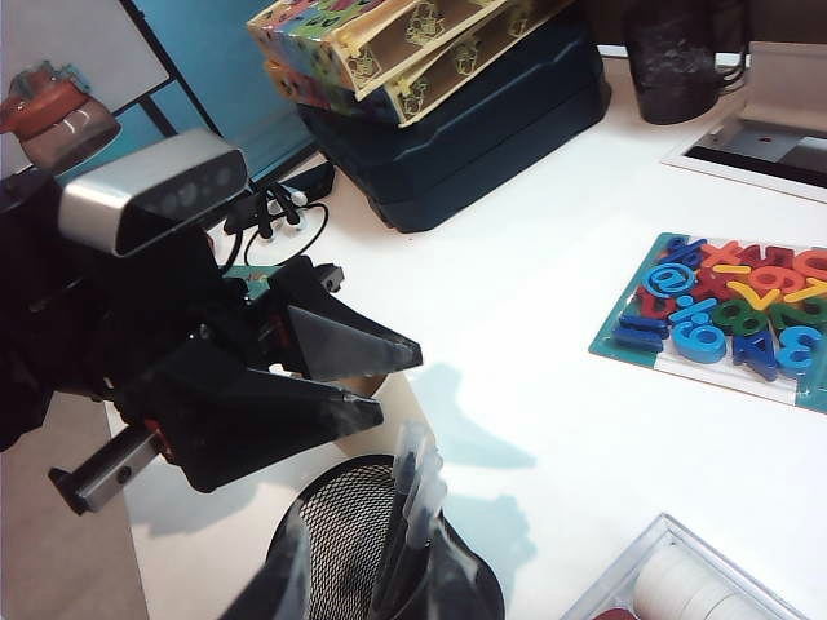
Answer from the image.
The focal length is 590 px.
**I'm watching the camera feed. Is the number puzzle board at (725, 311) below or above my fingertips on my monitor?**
The number puzzle board at (725, 311) appears above the fingertips in the image.

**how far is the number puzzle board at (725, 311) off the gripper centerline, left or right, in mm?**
To line the gripper up with the number puzzle board at (725, 311), it needs to move 199mm right.

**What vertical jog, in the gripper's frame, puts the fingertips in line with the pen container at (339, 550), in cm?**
In the end effector's frame, the vertical correction needed to align with the pen container at (339, 550) is 18.9cm down.

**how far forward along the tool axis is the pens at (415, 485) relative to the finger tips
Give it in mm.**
Only counting the approach direction, the pens at (415, 485) is forward of the fingertip plane by 110mm.

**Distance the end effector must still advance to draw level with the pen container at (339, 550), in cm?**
Measured along the approach axis, the fingertips are short of the pen container at (339, 550) by 13.4cm.

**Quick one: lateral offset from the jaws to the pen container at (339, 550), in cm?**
With respect to the gripper tips, the lateral displacement of the pen container at (339, 550) is 3.7cm left.

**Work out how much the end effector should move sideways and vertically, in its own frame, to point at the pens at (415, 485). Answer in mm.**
The in-plane displacement from the gripper axis to the pens at (415, 485) amounts to 4mm right and 111mm down.

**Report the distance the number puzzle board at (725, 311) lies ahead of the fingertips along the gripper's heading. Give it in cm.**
The number puzzle board at (725, 311) lies ahead of the gripper tips, along the gripper axis, by 26.4cm.

